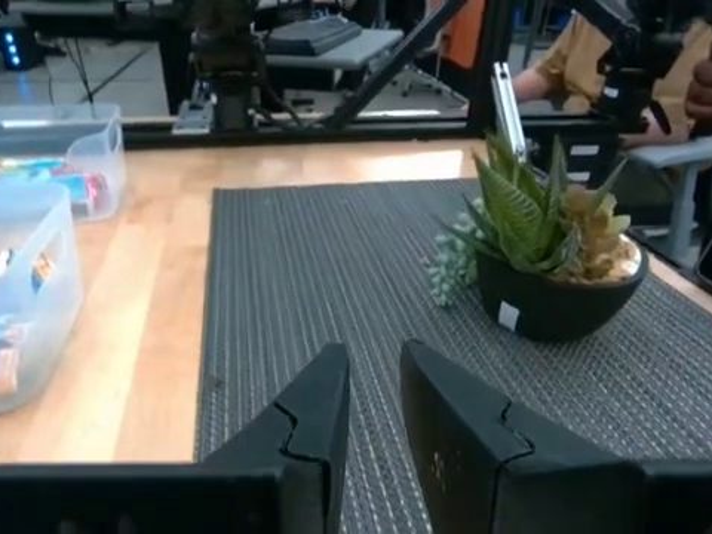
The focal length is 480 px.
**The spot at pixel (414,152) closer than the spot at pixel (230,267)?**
no

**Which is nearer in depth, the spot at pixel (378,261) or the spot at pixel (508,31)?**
spot at pixel (378,261)

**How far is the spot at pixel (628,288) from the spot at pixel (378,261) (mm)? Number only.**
184

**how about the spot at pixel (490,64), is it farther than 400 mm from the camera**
yes

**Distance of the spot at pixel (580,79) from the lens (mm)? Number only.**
1478

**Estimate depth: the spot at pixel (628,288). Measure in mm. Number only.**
285

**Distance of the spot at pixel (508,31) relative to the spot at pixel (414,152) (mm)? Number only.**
205

